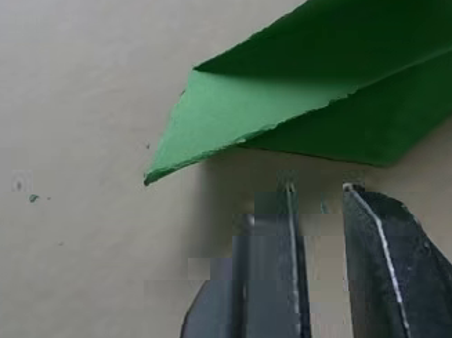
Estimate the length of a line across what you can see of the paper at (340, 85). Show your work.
True span: about 6.0 cm
Edges: (294, 10), (389, 164)
Span in pixels = sqrt((389 - 294)^2 + (164 - 10)^2) = 181 px
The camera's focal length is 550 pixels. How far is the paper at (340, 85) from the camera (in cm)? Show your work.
Distance from the camera = focal length * true span / span in pixels = 550 * 6.0 / 181 = 18.2 cm
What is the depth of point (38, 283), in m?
0.140
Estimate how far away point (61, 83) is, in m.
0.176
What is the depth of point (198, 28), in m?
0.200
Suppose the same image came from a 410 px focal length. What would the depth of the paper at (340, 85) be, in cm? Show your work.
Distance from the camera = focal length * true span / span in pixels = 410 * 6.0 / 181 = 13.6 cm
